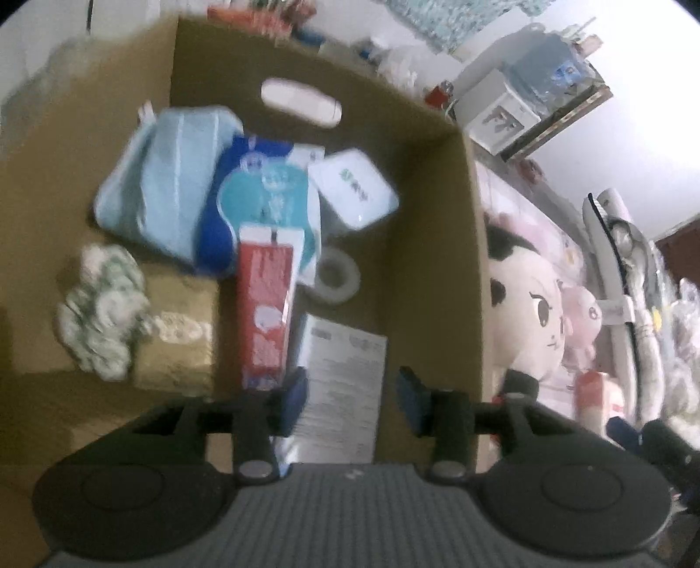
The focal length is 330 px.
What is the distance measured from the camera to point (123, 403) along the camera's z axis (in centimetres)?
15.7

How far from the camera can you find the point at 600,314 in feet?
1.27

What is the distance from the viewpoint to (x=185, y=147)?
0.20 meters

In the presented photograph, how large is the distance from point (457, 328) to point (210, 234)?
0.530 ft

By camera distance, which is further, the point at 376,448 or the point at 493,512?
the point at 376,448

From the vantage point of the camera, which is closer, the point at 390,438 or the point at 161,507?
the point at 161,507

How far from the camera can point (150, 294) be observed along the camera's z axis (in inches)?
6.79

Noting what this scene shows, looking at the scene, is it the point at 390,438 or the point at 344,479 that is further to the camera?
the point at 390,438

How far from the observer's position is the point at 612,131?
4.101ft

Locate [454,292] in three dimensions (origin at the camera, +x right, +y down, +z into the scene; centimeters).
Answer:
(6.0, -0.3, 19.4)

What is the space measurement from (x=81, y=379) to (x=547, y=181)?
7.365 ft

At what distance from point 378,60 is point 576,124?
1.11m

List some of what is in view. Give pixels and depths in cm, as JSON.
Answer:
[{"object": "white carton", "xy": [346, 376], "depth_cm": 21.1}, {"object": "red tube", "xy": [267, 306], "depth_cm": 18.6}, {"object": "cardboard box", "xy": [438, 245], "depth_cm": 22.3}]

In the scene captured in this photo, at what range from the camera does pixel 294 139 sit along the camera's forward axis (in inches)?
11.17

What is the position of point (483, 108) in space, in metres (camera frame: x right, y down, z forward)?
(0.591, -0.881, 1.266)

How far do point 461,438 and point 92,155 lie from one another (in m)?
0.26

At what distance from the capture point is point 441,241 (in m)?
0.22

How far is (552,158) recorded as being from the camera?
1.57 metres
